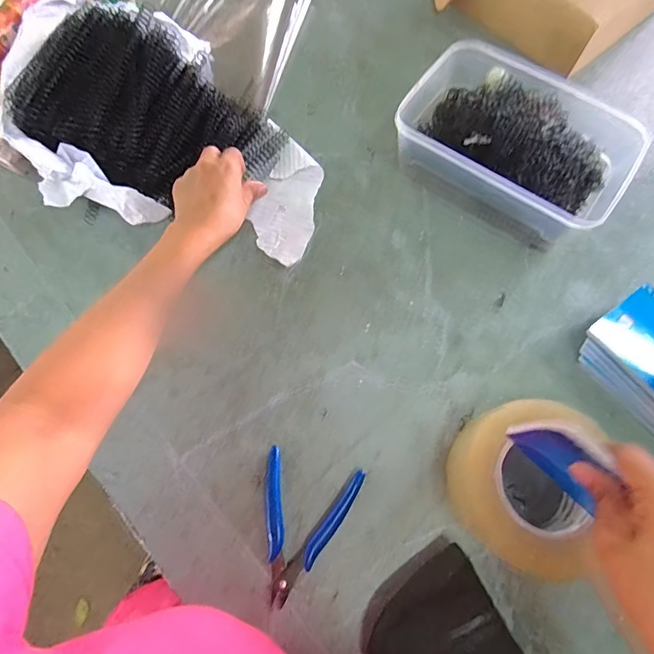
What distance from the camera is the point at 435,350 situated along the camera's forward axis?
0.419 meters

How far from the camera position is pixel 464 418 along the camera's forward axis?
0.394 metres

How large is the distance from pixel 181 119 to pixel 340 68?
0.235 meters

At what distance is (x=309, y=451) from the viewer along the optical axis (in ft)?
1.269

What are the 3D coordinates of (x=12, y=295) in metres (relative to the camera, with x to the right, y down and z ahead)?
(-0.328, -0.033, 0.439)

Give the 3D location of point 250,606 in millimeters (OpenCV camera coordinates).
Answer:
(-63, 229, 343)

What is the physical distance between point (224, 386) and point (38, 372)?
6.07 inches

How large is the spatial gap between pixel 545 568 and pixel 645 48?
0.687 m

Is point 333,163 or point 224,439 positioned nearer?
point 224,439

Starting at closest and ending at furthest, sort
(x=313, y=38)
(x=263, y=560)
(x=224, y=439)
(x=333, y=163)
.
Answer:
1. (x=263, y=560)
2. (x=224, y=439)
3. (x=333, y=163)
4. (x=313, y=38)

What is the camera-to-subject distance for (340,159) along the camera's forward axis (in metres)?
0.502

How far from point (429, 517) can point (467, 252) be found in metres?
0.271

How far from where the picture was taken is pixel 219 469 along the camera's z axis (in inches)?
15.05

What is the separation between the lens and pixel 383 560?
0.356m

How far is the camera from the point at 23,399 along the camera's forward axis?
0.288 m

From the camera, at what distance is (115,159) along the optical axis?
1.402 feet

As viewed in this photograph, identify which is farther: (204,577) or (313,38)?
(313,38)

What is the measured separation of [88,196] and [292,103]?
0.275 meters

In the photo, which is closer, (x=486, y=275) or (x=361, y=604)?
(x=361, y=604)

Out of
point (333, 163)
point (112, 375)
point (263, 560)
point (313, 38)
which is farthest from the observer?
point (313, 38)

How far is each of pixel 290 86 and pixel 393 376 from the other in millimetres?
403

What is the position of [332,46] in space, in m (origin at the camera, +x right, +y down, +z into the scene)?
(0.008, -0.385, 0.577)

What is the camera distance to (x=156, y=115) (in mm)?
447
